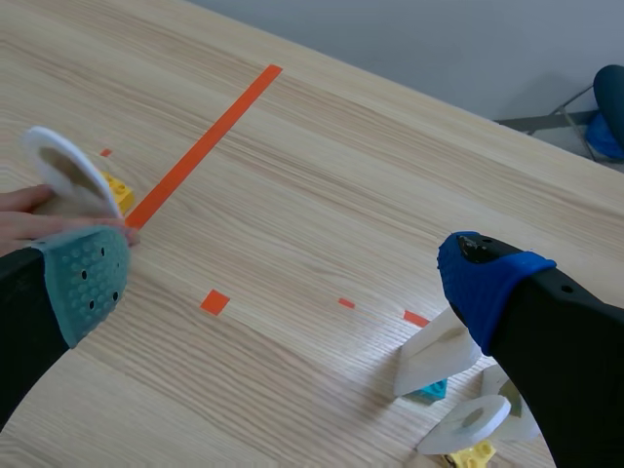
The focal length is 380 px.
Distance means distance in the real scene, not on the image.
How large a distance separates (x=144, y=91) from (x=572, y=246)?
0.539 metres

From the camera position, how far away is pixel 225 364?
320 millimetres

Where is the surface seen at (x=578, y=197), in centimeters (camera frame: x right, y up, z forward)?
(32.1, 4.3, 46.4)

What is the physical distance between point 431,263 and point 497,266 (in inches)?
12.42

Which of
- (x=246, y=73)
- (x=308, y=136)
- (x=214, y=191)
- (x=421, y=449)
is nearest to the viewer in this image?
(x=421, y=449)

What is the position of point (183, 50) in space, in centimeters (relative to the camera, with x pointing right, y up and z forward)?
(-18.4, 25.0, 51.7)

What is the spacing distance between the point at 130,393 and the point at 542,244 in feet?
1.421

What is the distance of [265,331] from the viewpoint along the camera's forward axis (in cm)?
33.8

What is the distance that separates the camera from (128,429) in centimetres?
28.7

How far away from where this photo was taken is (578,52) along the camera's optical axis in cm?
125.0

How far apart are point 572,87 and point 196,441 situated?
164.7 centimetres

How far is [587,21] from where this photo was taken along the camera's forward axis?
45.71 inches

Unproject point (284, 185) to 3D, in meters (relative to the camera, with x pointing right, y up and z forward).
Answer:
(-0.037, 0.051, 0.421)

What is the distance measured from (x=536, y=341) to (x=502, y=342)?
12mm

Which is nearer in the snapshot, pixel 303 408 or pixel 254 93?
pixel 303 408

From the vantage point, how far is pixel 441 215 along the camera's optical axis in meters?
0.426

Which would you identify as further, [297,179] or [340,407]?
[297,179]

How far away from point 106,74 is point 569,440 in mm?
566

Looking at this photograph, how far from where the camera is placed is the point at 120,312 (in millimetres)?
330

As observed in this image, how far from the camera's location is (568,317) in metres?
0.070

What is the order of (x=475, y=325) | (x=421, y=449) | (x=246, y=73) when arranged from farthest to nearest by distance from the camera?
(x=246, y=73), (x=421, y=449), (x=475, y=325)

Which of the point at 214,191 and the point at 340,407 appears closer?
the point at 340,407

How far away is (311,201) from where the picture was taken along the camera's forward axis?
16.33 inches
